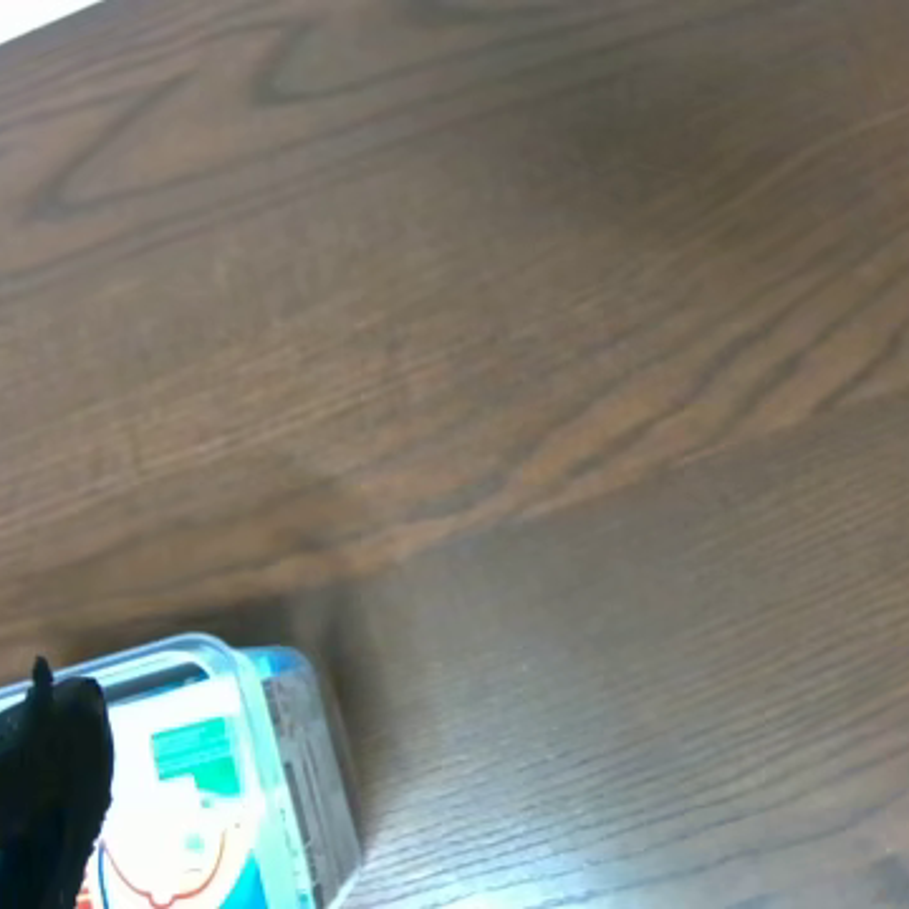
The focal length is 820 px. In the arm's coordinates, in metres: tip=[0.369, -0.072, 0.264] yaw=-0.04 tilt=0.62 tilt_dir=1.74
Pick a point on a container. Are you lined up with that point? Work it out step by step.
Container: at (228, 829)
Going straight down, the gripper lands at: (610, 640)
Gap right in the image ≈ -0.151 m
Gap up in the image ≈ -0.074 m
Image right, in the arm's axes = (cos(yaw), sin(yaw)) = (cos(-0.04), sin(-0.04)) = (0.999, -0.040)
Image up, in the arm's axes = (-sin(yaw), cos(yaw)) = (0.040, 0.999)
Move = gap right × image right + gap up × image up = -0.151 × (0.999, -0.040) + (-0.074) × (0.040, 0.999) = (-0.154, -0.068) m
Goal = tip + move = (0.369, -0.072) + (-0.154, -0.068) = (0.215, -0.140) m
Distance to move = √((-0.154)² + (-0.068)²) = 0.168 m
Lined up (within 0.02 m)? 0.168 ≥ 0.02, so no
